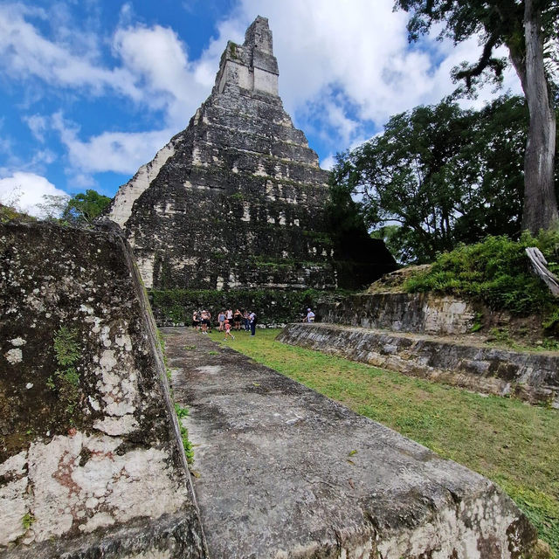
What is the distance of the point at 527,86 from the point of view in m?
9.58

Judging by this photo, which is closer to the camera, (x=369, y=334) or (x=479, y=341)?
(x=479, y=341)

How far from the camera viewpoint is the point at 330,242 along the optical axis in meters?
17.4

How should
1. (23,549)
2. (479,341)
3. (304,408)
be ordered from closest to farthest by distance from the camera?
1. (23,549)
2. (304,408)
3. (479,341)

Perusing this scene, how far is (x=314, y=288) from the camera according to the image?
52.1 ft

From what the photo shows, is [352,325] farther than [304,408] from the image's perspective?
Yes

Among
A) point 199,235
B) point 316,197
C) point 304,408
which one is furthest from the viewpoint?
point 316,197

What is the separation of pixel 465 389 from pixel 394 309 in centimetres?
329

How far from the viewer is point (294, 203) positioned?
686 inches

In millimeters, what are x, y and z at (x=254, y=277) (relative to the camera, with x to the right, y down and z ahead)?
(-1222, -107, 14945)

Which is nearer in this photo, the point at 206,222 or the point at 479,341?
the point at 479,341

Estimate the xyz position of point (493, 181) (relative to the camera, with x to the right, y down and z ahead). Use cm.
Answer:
(896, -412, 1277)

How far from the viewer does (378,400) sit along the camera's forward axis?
3.50 metres

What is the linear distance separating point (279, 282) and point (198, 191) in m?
6.09

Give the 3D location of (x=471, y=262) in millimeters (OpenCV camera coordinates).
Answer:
(3858, -343, 6125)

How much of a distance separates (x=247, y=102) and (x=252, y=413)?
21.1 metres

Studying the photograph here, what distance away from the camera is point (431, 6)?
12523mm

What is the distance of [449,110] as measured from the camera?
50.0 ft

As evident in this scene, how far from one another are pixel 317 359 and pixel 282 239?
10.6m

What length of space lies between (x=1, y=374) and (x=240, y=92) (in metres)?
22.1

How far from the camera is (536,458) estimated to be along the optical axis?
7.03 feet

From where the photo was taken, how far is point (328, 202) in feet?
59.9

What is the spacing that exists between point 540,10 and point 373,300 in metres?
10.5
